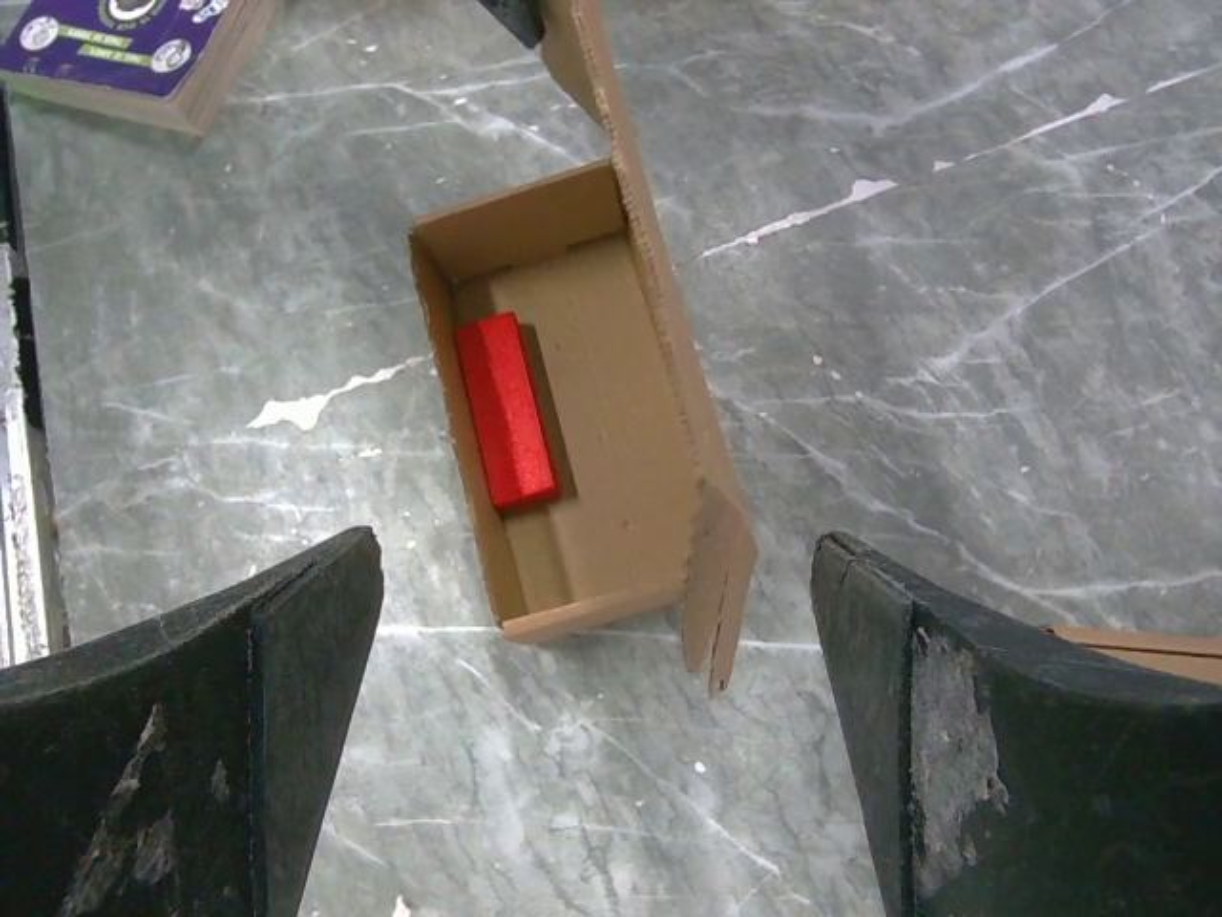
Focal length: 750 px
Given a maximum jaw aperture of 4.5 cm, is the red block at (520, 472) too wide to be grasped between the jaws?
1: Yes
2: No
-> 2: No
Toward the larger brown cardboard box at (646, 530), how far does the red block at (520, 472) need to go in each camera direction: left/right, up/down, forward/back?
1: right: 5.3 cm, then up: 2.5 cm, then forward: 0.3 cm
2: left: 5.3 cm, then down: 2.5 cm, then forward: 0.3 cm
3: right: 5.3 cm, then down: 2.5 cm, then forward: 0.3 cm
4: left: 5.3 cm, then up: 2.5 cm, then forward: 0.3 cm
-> 3: right: 5.3 cm, then down: 2.5 cm, then forward: 0.3 cm
